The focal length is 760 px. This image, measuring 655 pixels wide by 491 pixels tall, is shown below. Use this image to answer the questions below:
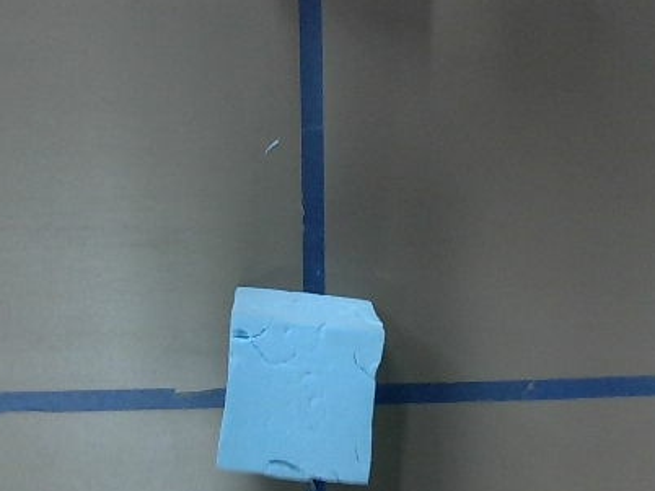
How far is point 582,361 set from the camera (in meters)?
0.354

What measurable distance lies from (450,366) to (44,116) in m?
0.212

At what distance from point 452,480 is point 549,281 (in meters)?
0.105

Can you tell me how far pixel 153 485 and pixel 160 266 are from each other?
103 millimetres

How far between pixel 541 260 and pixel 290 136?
127 millimetres

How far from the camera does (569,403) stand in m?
0.356

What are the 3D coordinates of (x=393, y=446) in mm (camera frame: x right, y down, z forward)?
(31, 94, 353)

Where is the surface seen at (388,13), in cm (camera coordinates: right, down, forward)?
(2.6, -9.9, 32.9)

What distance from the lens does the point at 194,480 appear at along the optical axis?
0.349 m

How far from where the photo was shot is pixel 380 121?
0.334 metres

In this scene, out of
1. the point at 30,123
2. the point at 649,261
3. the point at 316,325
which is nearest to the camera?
the point at 316,325

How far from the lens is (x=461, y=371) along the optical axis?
1.151ft

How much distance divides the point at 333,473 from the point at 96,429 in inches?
4.79

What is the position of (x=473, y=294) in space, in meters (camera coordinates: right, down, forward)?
(0.067, 0.022, 0.347)

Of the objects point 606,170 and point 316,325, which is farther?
point 606,170

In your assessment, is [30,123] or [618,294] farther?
[618,294]

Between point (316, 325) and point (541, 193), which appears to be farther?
point (541, 193)

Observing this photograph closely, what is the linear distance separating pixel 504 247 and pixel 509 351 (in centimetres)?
4.9

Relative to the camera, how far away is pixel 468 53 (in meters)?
0.333

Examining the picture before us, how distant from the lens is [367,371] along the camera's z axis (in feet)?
0.933

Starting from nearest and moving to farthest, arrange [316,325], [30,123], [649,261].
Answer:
[316,325], [30,123], [649,261]

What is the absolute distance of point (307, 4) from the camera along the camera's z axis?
326 mm

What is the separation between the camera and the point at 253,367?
0.282 m
